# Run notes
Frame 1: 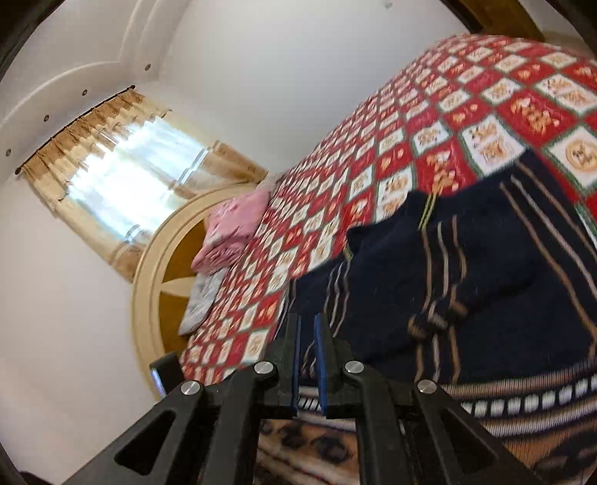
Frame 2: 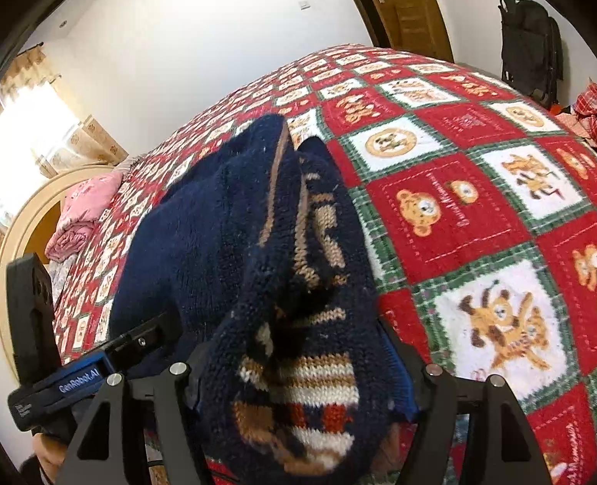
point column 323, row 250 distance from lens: 0.4 ft.
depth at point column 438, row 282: 0.4 ft.
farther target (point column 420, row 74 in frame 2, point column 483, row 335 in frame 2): Point column 420, row 74 in frame 2.
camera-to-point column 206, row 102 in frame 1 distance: 6.7 ft.
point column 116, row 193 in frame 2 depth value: 3.4 ft.
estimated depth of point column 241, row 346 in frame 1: 1.8 ft.
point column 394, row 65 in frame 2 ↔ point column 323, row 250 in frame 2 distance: 1.7 ft.
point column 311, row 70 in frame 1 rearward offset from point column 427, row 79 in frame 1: 3.6 ft.
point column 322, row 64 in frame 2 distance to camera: 1.9 ft.
